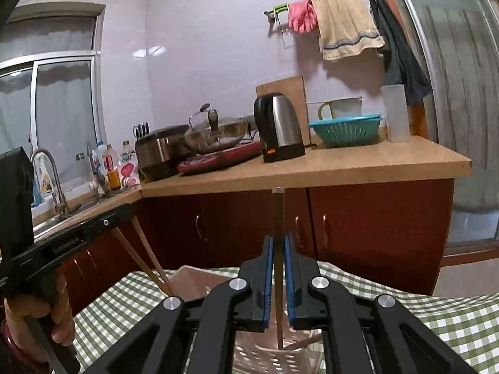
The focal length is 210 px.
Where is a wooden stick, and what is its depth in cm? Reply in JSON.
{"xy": [133, 220], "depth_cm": 19.0}
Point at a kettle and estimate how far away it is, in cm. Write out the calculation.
Location: (277, 122)
Endpoints: (258, 130), (298, 121)
Size in pixels = sqrt((298 - 258)^2 + (130 - 121)^2) = 41 px
Actual size: about 13.9 cm
Depth = focal length * actual size / size in pixels = 210 * 13.9 / 41 = 71.2 cm
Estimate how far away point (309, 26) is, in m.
0.75
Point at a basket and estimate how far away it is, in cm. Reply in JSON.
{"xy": [345, 131], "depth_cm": 70.8}
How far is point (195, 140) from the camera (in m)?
0.83
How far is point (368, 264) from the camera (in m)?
0.52
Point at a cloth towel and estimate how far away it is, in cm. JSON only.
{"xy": [348, 31], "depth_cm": 71.6}
